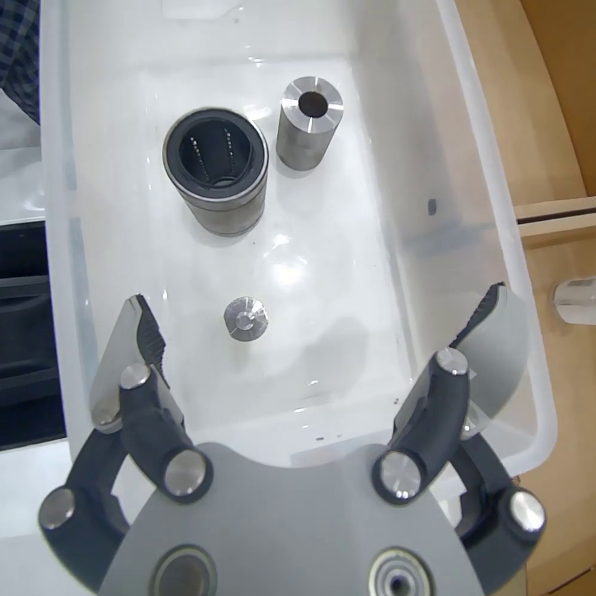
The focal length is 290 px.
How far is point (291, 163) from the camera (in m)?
0.21
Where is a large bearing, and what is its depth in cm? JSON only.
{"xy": [215, 152], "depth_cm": 17.0}
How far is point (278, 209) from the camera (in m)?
0.21
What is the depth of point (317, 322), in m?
0.21
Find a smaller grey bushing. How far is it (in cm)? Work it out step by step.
Location: (311, 104)
Edges: (305, 170), (315, 77)
Apparent size = √((315 - 305)² + (170 - 77)²) = 94 px
Actual size ≈ 5.9 cm
Distance = focal length · actual size / apparent size = 290 · 5.9 / 94 = 18.2 cm
